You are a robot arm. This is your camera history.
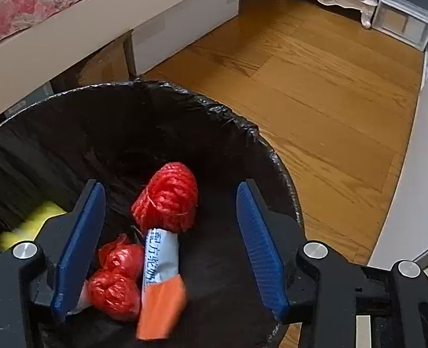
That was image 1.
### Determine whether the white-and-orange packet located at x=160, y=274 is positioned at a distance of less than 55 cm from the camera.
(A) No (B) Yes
(B)

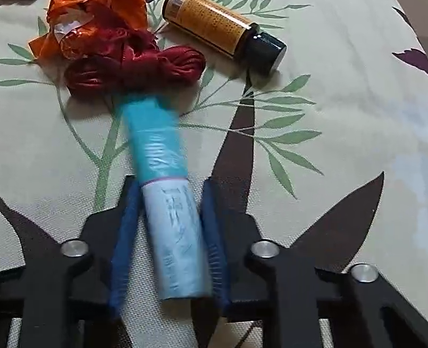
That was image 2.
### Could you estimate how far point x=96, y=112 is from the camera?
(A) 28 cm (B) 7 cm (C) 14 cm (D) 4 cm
(C)

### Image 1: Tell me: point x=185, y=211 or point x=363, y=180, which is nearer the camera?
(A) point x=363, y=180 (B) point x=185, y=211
(B)

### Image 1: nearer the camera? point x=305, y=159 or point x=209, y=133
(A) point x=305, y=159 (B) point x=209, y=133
(B)

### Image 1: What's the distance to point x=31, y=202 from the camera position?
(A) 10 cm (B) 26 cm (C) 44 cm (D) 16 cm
(B)

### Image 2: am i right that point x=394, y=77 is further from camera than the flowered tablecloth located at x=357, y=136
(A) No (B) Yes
(B)

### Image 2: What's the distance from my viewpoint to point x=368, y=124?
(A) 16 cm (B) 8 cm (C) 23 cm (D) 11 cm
(A)

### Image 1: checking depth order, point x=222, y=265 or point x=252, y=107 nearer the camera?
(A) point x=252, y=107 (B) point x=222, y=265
(B)

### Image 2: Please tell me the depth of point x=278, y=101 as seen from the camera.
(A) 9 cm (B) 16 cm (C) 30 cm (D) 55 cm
(B)

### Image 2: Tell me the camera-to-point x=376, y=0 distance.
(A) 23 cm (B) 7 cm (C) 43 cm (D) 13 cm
(A)

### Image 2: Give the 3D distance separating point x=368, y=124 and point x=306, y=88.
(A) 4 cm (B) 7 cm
(A)

